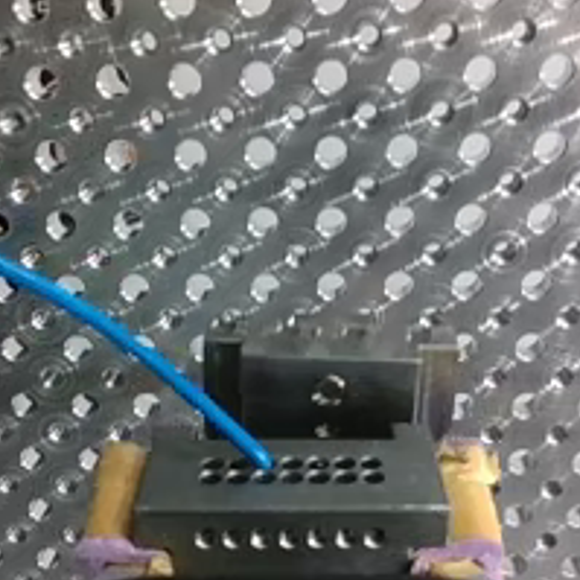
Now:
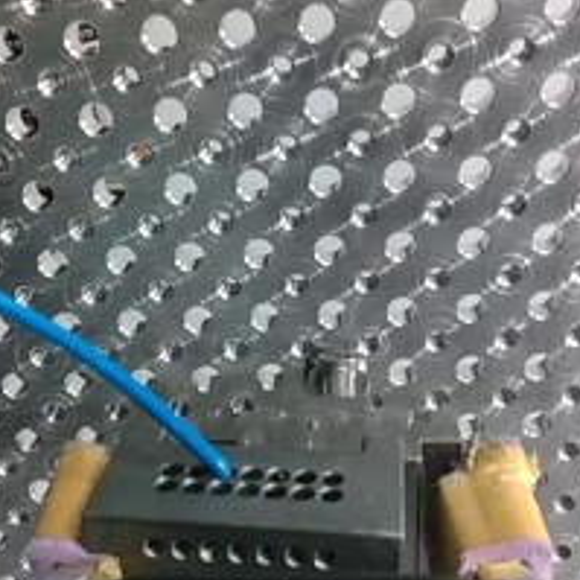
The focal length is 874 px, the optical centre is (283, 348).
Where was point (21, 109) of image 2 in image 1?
[41, 69]
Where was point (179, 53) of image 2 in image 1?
[196, 20]
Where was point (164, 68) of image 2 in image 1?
[181, 35]
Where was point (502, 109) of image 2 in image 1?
[503, 88]
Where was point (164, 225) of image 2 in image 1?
[172, 191]
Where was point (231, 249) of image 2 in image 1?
[236, 217]
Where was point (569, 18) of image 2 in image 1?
[569, 2]
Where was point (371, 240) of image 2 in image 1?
[372, 213]
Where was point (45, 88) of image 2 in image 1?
[65, 50]
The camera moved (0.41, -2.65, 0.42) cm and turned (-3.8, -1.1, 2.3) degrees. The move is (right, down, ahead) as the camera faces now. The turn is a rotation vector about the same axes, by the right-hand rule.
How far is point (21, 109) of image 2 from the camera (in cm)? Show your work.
Same point in image 1: (41, 69)
Lens distortion: small
Corrected for the turn = (41, 69) rotated by (3.8, 1.1, -2.3) degrees = (41, 15)
Disparity in y = 15 - 109 = -94 px
Pixels from centre = 15 - 348 = -333 px
Depth = (focal length · move down - pixels from centre · move ahead) / disparity = (874 · (-2.65) - (-333) · 0.42) / (-94) = (-2316.1 - (-139.86)) / (-94) = -2176.24 / (-94) = 23.2 cm
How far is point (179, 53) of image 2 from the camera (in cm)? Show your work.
Same point in image 1: (196, 20)
Lens distortion: small
Corrected for the turn = (196, 20) rotated by (3.8, 1.1, -2.3) degrees = (196, -44)
Disparity in y = -44 - 53 = -97 px
Pixels from centre = -44 - 348 = -392 px
Depth = (focal length · move down - pixels from centre · move ahead) / disparity = (874 · (-2.65) - (-392) · 0.42) / (-97) = (-2316.1 - (-164.64)) / (-97) = -2151.46 / (-97) = 22.2 cm
